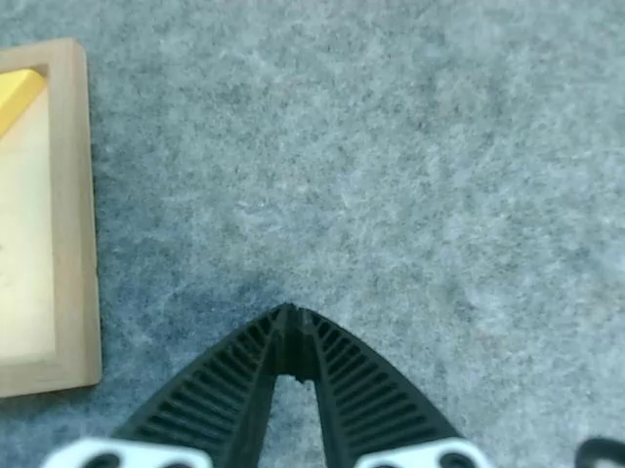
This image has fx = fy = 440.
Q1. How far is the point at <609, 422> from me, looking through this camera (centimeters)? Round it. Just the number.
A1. 13

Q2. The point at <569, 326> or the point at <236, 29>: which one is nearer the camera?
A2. point at <569, 326>

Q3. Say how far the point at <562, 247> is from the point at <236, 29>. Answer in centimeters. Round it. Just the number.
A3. 13

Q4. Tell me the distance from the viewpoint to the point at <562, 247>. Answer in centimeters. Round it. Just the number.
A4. 14

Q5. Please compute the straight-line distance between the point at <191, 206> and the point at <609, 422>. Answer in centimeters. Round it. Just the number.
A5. 14

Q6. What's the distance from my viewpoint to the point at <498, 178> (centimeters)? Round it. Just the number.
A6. 14

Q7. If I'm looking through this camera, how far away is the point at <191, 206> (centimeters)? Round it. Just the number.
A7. 15

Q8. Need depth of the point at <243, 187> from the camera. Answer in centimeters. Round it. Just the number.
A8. 15

